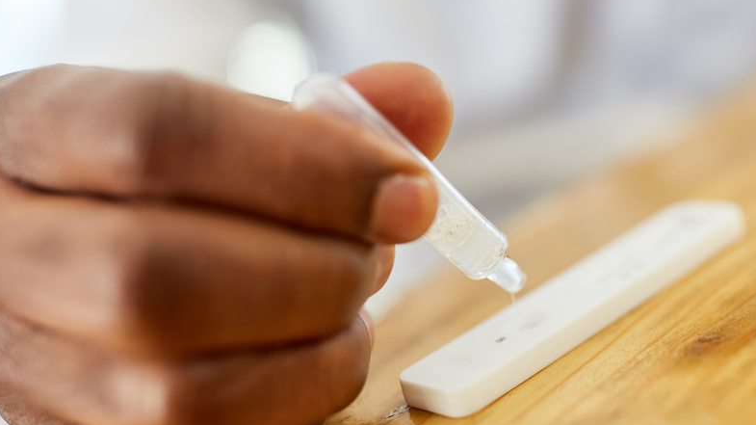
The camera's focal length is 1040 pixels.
Query: Where along the depth axis is the dropper tube, counting from the camera?
Result: roughly 14.9 centimetres
Query: Report the point-to-point distance between the dropper tube at x=453, y=206 and the rapid antigen test cassette at x=569, y=308.
Result: roughly 2.9 centimetres
Query: To grasp the dropper tube, what opening width is needed?
Result: roughly 0.9 centimetres
